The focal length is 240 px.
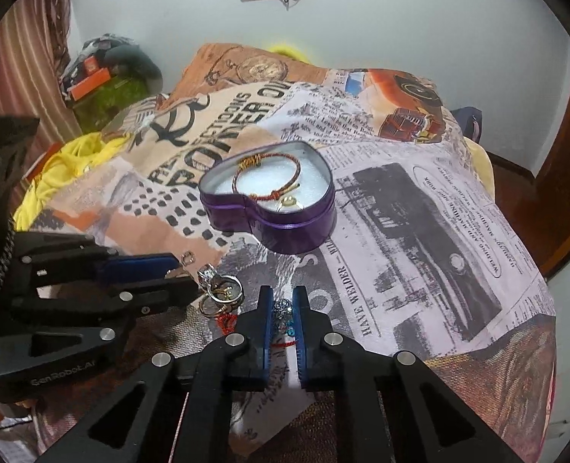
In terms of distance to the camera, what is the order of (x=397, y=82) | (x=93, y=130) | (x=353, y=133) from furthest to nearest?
(x=93, y=130) > (x=397, y=82) > (x=353, y=133)

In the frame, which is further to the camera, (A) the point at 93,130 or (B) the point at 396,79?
(A) the point at 93,130

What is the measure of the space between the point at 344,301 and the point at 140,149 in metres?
0.283

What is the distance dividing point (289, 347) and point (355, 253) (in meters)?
0.072

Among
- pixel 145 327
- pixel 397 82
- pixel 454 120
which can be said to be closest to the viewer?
pixel 145 327

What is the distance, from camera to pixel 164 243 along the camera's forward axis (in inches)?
6.48

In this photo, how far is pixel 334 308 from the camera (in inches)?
4.87

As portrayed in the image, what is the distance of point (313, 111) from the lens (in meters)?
0.283

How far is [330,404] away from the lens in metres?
0.087

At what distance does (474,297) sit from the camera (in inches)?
4.46

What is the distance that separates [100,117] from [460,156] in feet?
5.967

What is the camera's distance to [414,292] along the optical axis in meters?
0.122

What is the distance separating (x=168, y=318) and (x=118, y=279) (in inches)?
1.63

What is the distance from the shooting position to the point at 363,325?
0.375 ft

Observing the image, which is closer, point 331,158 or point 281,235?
point 281,235

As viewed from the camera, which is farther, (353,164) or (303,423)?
(353,164)

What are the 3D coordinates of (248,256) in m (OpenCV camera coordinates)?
(-0.024, 0.017, 0.155)

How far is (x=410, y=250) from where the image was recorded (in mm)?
143

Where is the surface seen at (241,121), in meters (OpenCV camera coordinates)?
(-0.056, -0.144, 0.281)

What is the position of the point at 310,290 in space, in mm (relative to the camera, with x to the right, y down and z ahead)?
(15, 34, 133)

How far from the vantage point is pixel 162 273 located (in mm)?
143

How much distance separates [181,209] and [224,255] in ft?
0.218

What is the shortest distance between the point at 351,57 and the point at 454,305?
139.6 cm
